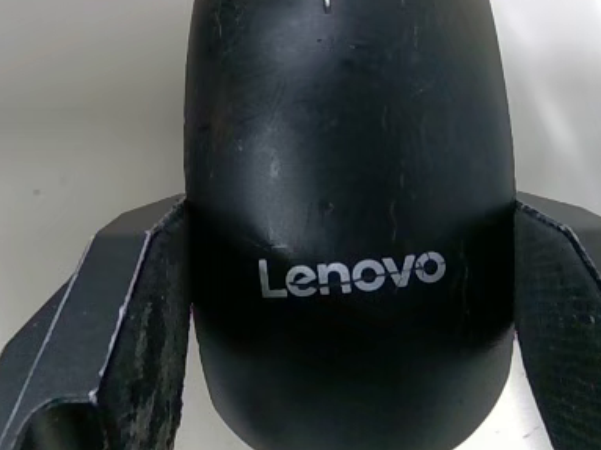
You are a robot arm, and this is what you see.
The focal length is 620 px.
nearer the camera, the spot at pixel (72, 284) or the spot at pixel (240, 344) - The spot at pixel (72, 284)
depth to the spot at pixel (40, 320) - 6.3cm
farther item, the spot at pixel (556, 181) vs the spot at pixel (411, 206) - The spot at pixel (556, 181)
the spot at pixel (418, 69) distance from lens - 8.6cm
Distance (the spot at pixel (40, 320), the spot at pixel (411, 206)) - 4.7cm
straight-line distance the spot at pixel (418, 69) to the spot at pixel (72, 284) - 5.3cm
